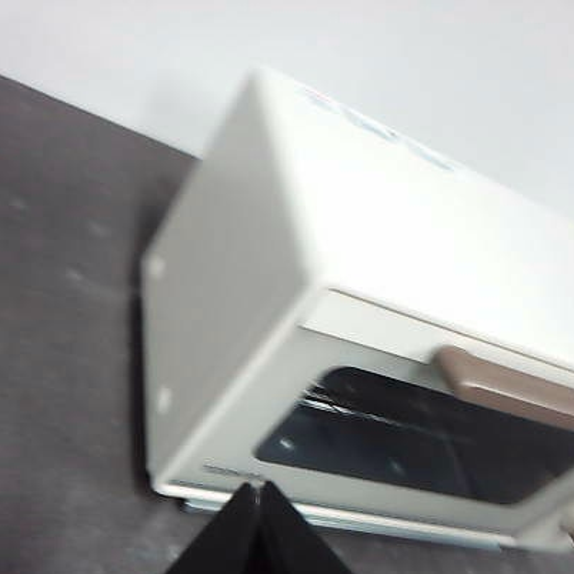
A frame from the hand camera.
1. Operator question: is the beige handle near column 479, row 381 on the right of the gripper? (yes/no)
Yes.
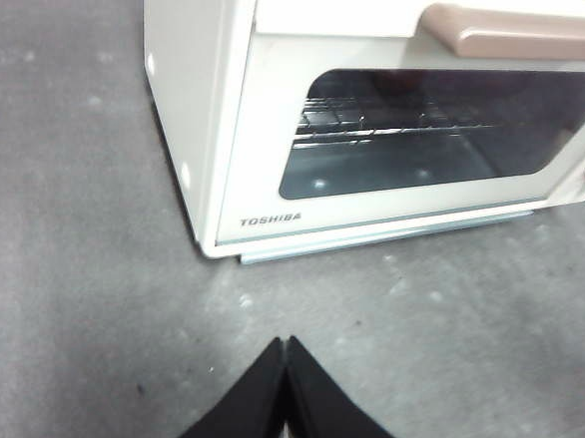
2. Operator question: is the beige handle on the right of the gripper? (yes/no)
Yes.
